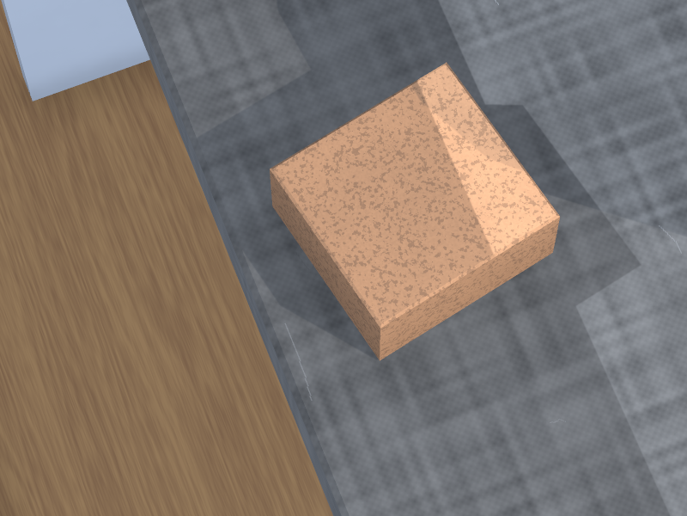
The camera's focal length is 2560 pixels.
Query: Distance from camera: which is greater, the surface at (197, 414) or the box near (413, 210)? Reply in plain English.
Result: The surface at (197, 414) is the more distant one.
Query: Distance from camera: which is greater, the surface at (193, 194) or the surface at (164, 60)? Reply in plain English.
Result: The surface at (193, 194) is the more distant one.
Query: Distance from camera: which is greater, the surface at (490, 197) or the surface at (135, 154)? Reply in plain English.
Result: The surface at (135, 154) is the more distant one.
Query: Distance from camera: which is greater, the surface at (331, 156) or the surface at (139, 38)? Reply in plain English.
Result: The surface at (139, 38) is the more distant one.
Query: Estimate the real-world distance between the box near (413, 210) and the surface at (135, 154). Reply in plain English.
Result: Around 1.00m, point to point.
